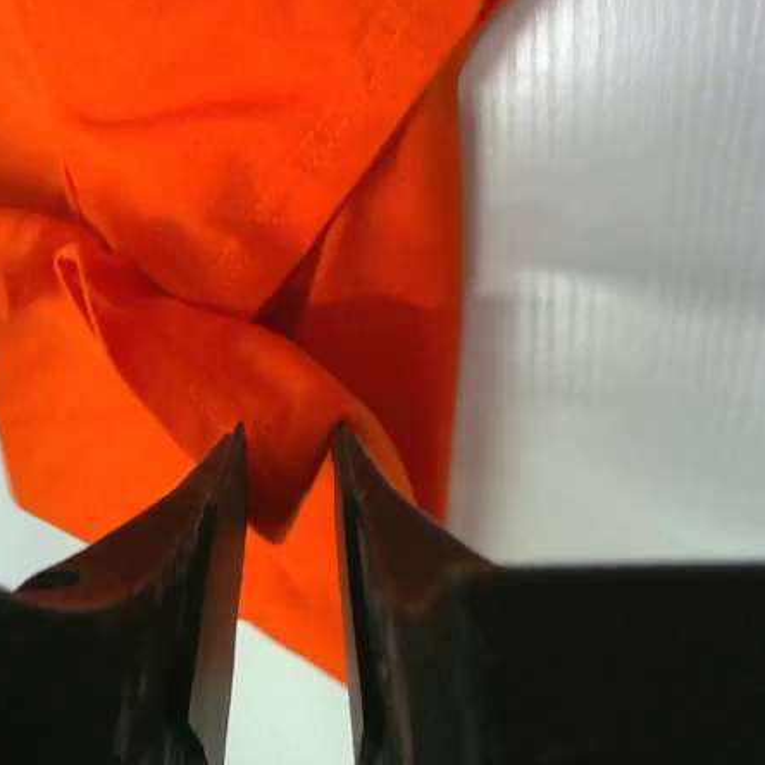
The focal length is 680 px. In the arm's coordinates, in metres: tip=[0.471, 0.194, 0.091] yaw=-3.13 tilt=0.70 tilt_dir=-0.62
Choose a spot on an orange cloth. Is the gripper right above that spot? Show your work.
Orange cloth: pixel (204, 238)
Going straight down, the gripper lands at: (408, 347)
Error right in the picture ≈ -0.062 m
Error up in the picture ≈ 0.025 m
Picture right, in the arm's axes = (cos(yaw), sin(yaw)) = (cos(-3.13), sin(-3.13)) = (-1.000, -0.012)
Picture up, in the arm's axes = (-sin(yaw), cos(yaw)) = (0.012, -1.000)
Move = error right × picture right + error up × picture up = -0.062 × (-1.000, -0.012) + 0.025 × (0.012, -1.000) = (0.062, -0.024) m
New position = tip + move = (0.471, 0.194) + (0.062, -0.024) = (0.533, 0.170) m
Length of the move = √(0.062² + (-0.024)²) = 0.066 m
Lined up (within 0.02 m)? 0.066 ≥ 0.02, so no
